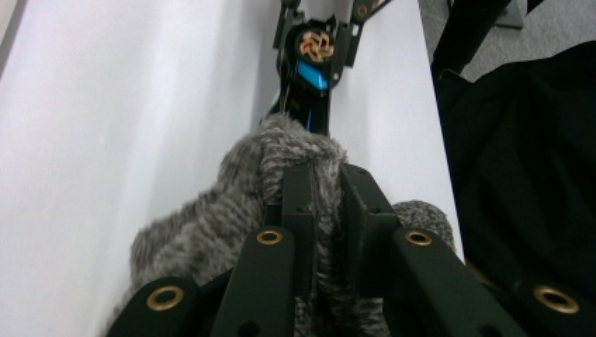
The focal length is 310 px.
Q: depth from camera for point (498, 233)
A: 0.26 m from the camera.
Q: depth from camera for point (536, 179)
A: 0.27 m from the camera.
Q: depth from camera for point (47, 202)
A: 0.17 m from the camera.
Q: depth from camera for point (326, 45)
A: 0.15 m from the camera.
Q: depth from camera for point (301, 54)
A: 0.15 m from the camera.
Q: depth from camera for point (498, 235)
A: 0.26 m from the camera.
